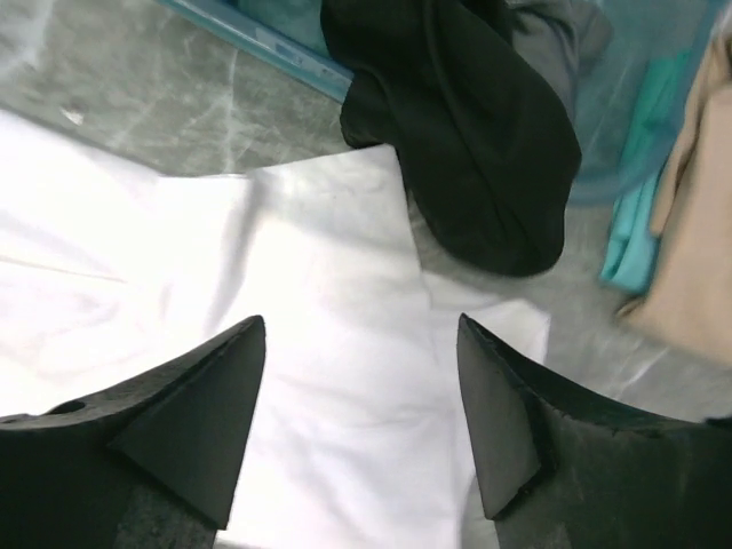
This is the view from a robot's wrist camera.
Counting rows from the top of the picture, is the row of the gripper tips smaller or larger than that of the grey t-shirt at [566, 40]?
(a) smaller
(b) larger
(b)
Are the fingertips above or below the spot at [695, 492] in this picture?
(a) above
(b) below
(a)
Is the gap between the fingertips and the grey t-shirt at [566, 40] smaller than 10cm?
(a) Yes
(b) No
(b)
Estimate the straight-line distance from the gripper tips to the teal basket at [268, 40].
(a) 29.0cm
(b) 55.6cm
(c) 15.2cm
(c)
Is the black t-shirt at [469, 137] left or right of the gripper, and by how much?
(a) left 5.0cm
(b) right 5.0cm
(b)
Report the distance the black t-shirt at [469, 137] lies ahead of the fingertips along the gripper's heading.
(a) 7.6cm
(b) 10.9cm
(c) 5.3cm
(b)
